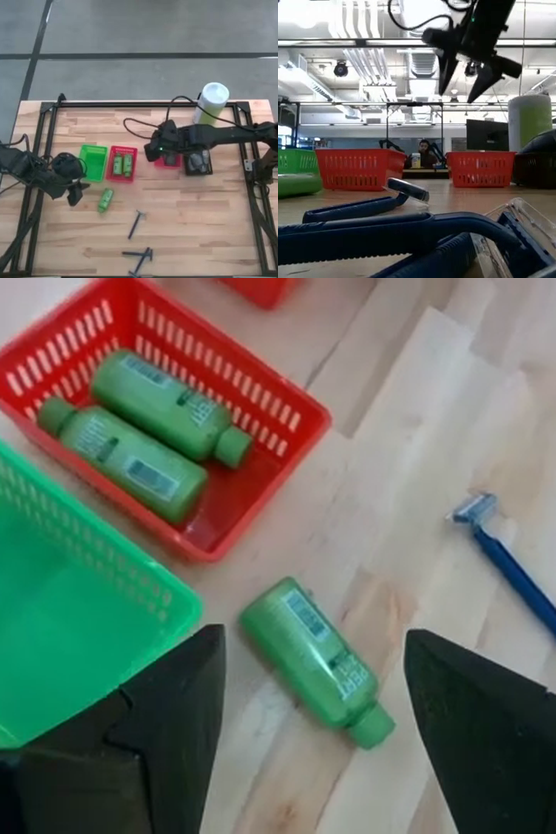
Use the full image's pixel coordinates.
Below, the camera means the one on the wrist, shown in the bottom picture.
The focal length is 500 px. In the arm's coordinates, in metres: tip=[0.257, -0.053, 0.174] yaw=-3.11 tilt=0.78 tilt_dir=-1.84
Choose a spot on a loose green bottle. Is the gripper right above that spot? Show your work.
Loose green bottle: at (317, 661)
Going straight down, the gripper lands at: (206, 713)
Offset right in the image ≈ 0.053 m
Offset up in the image ≈ 0.025 m
Image right, in the arm's axes = (cos(yaw), sin(yaw)) = (cos(-3.11), sin(-3.11)) = (-1.000, -0.032)
Image up, in the arm's axes = (-sin(yaw), cos(yaw)) = (0.032, -1.000)
Move = offset right × image right + offset up × image up = 0.053 × (-1.000, -0.032) + 0.025 × (0.032, -1.000) = (-0.052, -0.027) m
Goal = tip + move = (0.257, -0.053) + (-0.052, -0.027) = (0.205, -0.080) m
Distance to move = √((-0.052)² + (-0.027)²) = 0.059 m
Lined up (within 0.02 m)? 0.059 ≥ 0.02, so no
